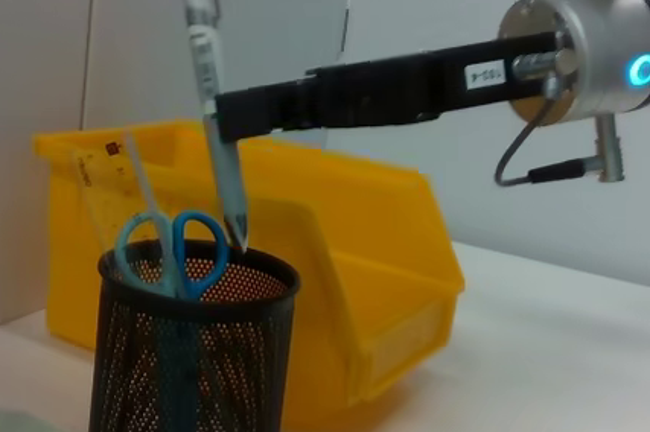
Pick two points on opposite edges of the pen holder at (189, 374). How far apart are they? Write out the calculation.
True span ≈ 7.6 cm
Edge pixels: (93, 387), (281, 399)
Apparent span = √((281 − 93)² + (399 − 387)²) = 188 px
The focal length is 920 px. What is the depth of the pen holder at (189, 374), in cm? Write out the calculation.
Distance from the camera = focal length × true span / apparent span = 920 × 7.6 / 188 = 37.2 cm
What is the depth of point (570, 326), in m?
0.683
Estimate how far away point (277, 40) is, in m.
0.806
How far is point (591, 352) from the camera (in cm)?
63.8
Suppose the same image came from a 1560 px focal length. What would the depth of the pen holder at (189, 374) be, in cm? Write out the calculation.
Distance from the camera = focal length × true span / apparent span = 1560 × 7.6 / 188 = 63.1 cm
